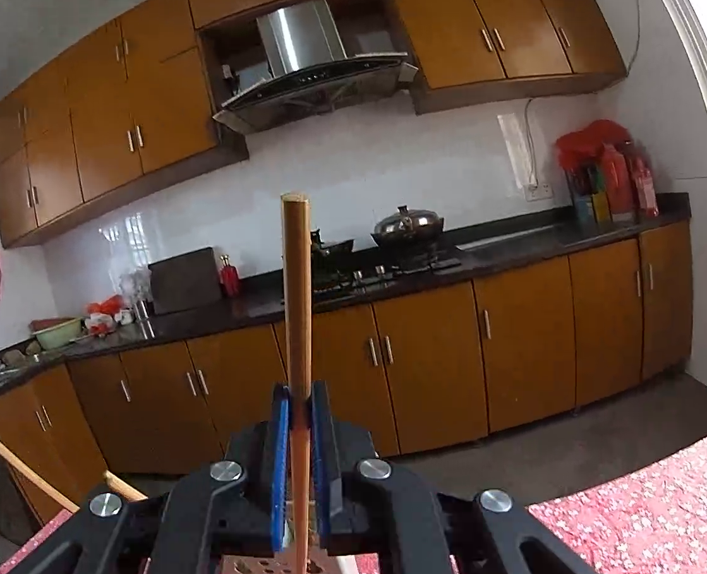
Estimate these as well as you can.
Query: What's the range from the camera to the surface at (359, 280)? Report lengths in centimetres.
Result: I'd estimate 156.3 centimetres.
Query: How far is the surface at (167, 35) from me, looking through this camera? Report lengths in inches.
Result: 56.8 inches from the camera.
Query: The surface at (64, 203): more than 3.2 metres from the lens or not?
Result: No.
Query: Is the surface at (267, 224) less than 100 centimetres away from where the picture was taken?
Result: No.
